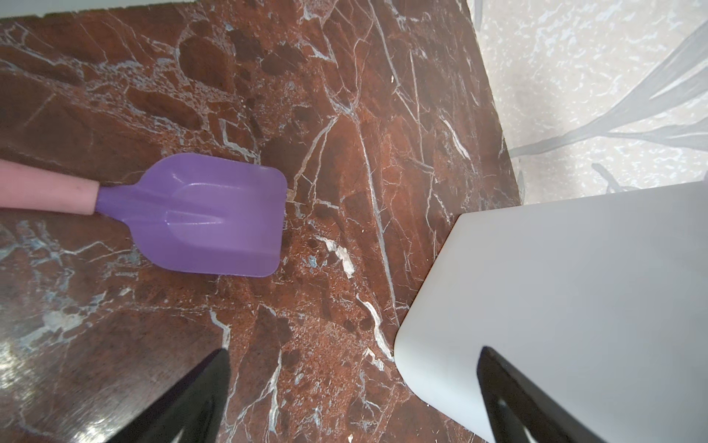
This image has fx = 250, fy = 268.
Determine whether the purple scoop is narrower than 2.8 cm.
no

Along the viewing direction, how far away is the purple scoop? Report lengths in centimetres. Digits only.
16.6

